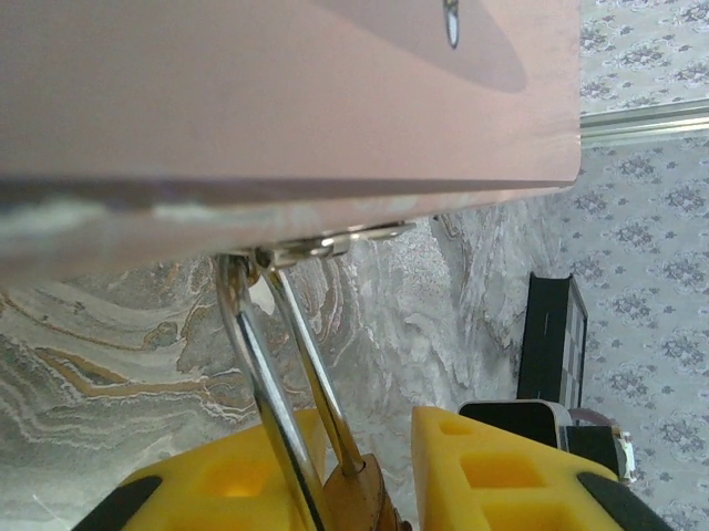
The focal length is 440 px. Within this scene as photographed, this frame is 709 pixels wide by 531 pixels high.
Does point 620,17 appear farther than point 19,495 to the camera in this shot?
Yes

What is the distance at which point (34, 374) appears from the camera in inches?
3.51

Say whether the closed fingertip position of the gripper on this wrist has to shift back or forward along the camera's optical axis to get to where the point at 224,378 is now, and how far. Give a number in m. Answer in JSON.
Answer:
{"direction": "forward", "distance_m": 0.038}

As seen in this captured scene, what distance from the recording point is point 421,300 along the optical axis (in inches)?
9.68

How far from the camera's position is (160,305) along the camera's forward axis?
112 mm

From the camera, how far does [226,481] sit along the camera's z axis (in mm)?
69

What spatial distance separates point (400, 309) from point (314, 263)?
7.5cm

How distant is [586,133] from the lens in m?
0.74

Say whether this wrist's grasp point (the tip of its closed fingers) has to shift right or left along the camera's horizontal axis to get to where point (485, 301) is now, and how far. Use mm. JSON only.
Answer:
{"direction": "right", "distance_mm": 99}

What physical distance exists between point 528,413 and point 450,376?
114 mm

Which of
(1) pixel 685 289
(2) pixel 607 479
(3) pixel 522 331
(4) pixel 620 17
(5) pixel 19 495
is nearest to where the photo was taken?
(2) pixel 607 479

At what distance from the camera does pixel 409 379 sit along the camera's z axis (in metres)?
0.24

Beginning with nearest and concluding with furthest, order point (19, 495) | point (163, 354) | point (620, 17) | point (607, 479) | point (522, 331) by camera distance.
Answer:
point (607, 479)
point (19, 495)
point (163, 354)
point (522, 331)
point (620, 17)

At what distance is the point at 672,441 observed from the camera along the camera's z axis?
588mm

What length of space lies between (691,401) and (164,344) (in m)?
0.71

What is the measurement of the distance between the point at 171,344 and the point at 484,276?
27.2 centimetres

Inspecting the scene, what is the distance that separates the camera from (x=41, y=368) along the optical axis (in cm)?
9.0

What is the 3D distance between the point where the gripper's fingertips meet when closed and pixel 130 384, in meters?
0.06

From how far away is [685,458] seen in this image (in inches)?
22.71

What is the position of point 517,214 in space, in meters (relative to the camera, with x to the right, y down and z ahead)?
(0.154, -0.051, 0.423)

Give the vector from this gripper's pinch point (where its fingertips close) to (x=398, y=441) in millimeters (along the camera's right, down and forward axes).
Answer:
(19, 57, 135)

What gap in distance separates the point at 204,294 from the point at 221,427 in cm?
4.1

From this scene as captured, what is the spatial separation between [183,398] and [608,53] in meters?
0.70

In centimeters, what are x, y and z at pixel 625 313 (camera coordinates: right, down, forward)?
(40.6, 7.3, 65.9)

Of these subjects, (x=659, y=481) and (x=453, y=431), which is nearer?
(x=453, y=431)

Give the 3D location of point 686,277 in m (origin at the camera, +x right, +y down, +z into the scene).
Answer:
(0.480, 0.016, 0.631)

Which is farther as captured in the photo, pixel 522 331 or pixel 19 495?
pixel 522 331
